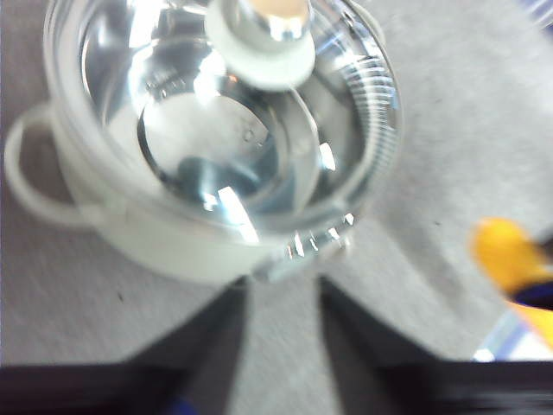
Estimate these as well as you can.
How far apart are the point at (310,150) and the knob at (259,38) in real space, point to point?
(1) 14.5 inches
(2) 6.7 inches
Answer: (2)
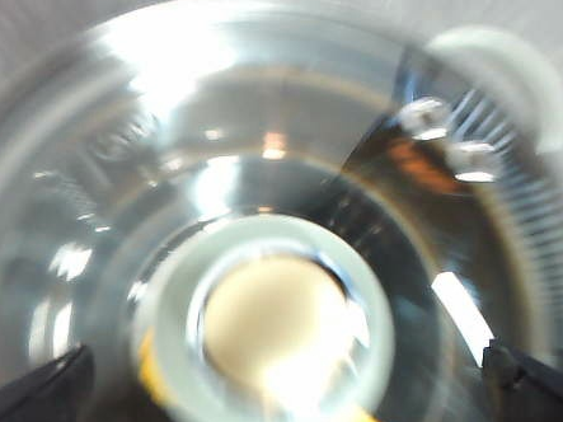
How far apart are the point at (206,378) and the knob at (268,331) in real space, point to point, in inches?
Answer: 1.1 inches
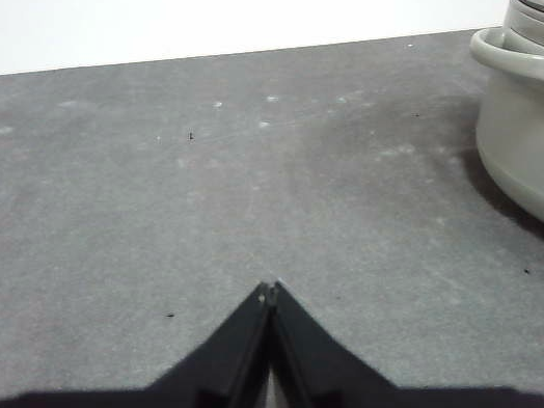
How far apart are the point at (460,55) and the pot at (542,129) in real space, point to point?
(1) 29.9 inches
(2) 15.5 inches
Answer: (2)
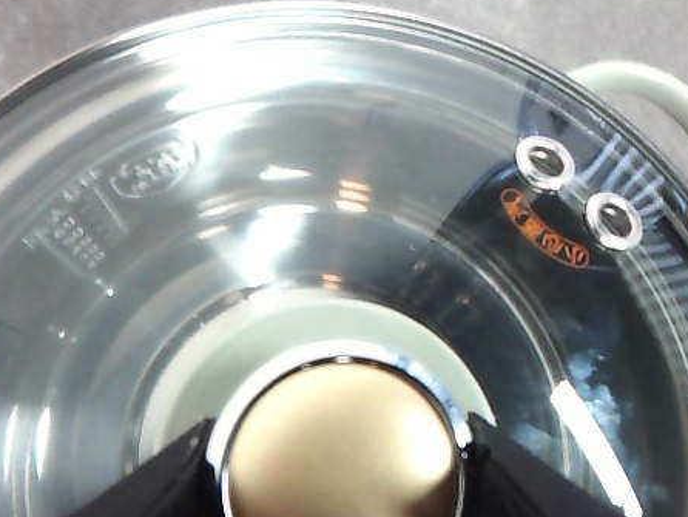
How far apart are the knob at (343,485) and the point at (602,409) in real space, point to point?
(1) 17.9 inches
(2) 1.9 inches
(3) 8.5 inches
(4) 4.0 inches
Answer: (4)
